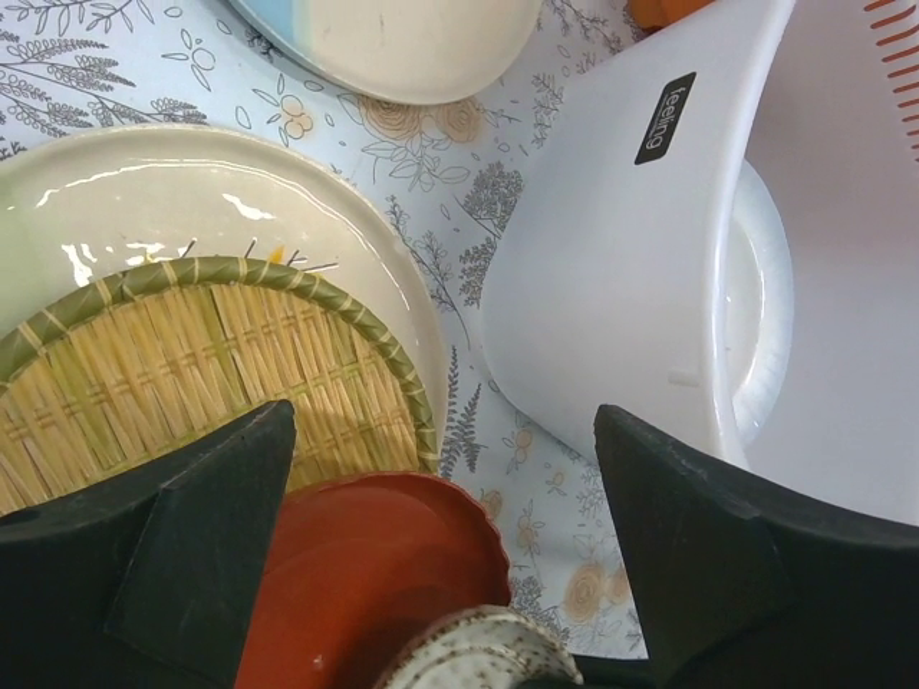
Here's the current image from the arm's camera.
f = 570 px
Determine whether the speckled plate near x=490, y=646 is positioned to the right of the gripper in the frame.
Yes
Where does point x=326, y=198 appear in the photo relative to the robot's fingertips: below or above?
Above
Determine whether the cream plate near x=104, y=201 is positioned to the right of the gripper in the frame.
No
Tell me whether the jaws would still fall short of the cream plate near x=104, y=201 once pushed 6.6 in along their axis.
No
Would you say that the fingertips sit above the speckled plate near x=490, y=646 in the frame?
Yes
